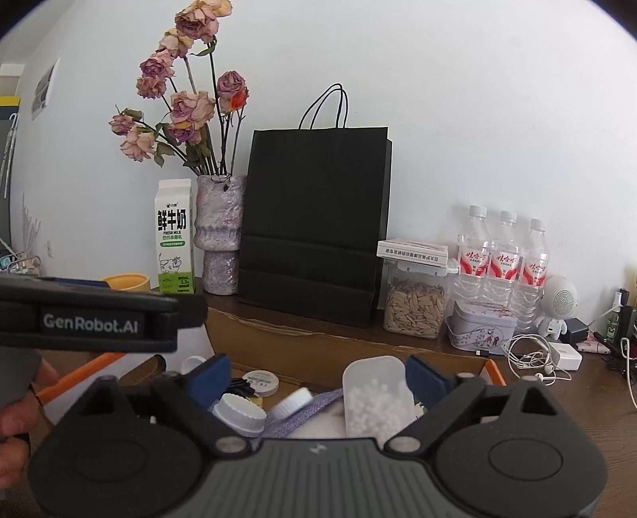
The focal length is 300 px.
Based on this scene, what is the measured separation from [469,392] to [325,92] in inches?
21.97

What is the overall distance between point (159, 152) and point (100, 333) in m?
0.551

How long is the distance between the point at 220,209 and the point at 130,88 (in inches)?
27.33

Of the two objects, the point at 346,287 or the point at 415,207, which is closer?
the point at 346,287

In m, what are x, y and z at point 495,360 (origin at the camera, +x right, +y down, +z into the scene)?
(0.272, 0.111, 0.390)

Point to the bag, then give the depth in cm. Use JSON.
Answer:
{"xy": [314, 223], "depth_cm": 48.2}

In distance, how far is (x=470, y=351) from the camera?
0.418 metres

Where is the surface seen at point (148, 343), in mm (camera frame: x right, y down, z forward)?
(-58, 19, 87)

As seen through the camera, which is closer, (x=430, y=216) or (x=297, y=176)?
(x=297, y=176)

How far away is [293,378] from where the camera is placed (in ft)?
1.051

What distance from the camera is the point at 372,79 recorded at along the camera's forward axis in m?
0.479

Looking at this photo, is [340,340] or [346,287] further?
[346,287]

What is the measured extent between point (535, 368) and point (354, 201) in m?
0.392

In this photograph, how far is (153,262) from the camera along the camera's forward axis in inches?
30.41

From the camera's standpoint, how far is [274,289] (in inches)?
20.97

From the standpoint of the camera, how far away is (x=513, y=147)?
429 mm

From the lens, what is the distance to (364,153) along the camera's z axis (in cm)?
42.5

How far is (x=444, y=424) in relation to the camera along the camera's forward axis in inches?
2.43
